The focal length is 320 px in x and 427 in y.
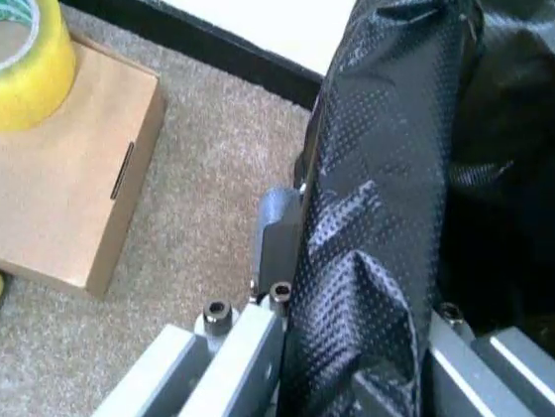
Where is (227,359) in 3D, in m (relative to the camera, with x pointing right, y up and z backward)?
(-0.011, -0.025, -0.071)

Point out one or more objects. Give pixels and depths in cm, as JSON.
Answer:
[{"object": "garbage bag", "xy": [384, 186], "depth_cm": 8.3}]

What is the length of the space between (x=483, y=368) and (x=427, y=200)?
3.1 centimetres

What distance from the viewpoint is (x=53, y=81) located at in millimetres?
303

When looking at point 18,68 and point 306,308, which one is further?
point 18,68

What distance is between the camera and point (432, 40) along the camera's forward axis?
0.09 meters

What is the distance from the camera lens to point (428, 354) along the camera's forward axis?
0.242ft

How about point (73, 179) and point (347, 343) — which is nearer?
point (347, 343)

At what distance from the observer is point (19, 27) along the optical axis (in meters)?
0.32

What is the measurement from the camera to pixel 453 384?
2.63 inches

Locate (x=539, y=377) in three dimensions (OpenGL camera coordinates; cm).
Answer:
(5.8, -2.8, -6.8)

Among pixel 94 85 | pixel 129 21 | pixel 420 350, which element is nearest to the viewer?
pixel 420 350

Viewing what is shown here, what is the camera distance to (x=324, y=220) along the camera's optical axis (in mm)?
85

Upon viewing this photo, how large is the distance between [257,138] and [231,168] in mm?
50

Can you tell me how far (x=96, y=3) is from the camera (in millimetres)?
412

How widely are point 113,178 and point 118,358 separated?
0.13 metres

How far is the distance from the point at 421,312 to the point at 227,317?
0.168 feet

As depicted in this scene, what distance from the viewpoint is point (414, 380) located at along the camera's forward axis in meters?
0.07
